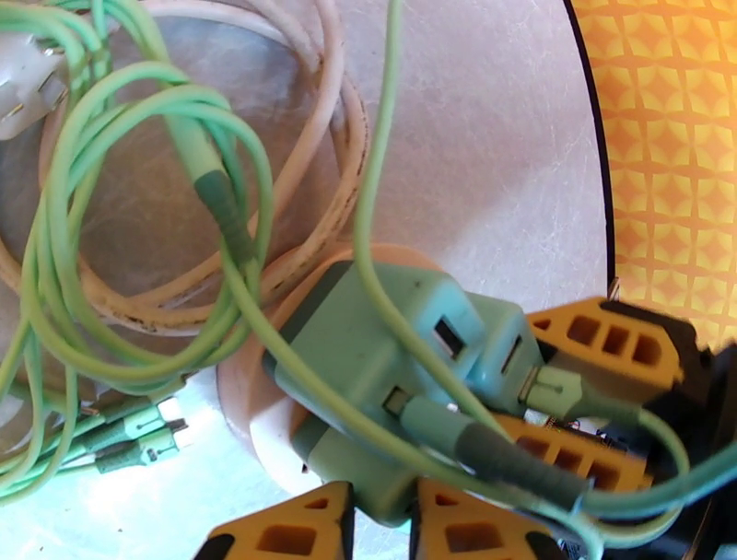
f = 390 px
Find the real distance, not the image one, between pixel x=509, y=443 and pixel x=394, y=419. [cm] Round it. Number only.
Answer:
3
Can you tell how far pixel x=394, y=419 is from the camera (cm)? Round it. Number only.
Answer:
9
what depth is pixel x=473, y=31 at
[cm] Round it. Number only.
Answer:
17
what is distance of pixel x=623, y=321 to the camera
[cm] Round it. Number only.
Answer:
11
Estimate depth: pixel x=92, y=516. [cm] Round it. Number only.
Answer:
9
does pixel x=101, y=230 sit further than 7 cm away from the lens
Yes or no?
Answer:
yes
